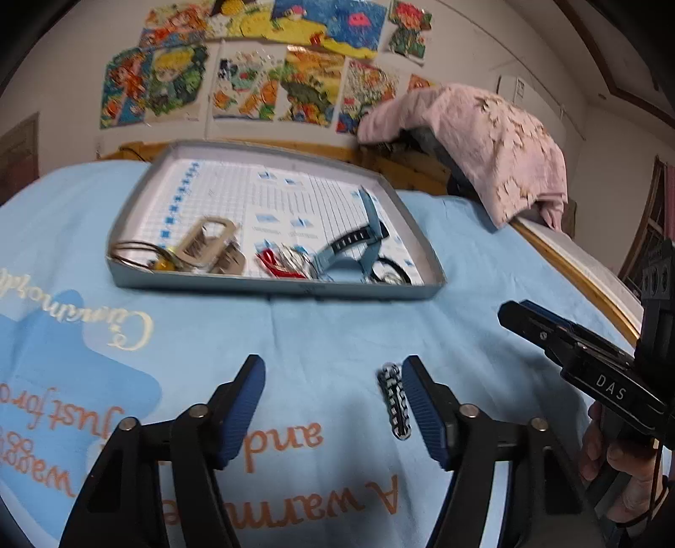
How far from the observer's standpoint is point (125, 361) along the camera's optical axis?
0.422 feet

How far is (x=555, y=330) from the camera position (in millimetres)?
113

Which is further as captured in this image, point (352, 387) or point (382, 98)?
point (382, 98)

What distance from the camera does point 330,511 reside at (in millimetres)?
97

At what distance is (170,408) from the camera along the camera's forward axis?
0.402 ft

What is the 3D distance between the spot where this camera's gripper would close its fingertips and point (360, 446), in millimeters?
57

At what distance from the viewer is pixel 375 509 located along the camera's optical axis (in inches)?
3.95

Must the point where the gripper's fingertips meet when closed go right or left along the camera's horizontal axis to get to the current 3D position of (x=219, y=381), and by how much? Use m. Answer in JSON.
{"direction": "left", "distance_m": 0.073}

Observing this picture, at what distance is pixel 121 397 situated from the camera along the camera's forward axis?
0.359 ft

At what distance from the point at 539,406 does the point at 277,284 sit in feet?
0.82

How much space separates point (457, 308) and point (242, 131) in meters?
1.07

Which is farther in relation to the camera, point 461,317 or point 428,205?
point 428,205

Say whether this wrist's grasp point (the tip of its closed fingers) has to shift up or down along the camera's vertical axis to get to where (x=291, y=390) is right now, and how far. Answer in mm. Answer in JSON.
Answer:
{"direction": "down", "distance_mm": 27}

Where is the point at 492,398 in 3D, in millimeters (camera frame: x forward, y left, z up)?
(165, -125, -82)

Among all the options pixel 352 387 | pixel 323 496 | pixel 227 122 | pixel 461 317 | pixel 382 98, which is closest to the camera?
pixel 323 496

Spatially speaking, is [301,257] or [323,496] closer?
[323,496]

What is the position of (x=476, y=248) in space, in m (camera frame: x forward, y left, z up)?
(0.365, -0.226, 0.072)

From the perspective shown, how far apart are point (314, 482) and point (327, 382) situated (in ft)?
0.23

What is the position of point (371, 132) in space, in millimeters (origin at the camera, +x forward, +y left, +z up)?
(882, -153, 644)

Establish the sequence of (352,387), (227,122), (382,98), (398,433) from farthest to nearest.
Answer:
(382,98)
(227,122)
(352,387)
(398,433)

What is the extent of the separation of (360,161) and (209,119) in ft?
2.30

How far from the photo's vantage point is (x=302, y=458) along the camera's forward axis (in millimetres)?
120

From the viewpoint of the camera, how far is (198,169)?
11.83 inches

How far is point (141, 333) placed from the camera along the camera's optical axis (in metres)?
0.15

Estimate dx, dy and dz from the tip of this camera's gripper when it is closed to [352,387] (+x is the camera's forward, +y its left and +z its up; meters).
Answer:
(0.038, -0.013, -0.029)

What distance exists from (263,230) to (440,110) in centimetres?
61.5

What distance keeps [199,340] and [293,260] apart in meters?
0.13
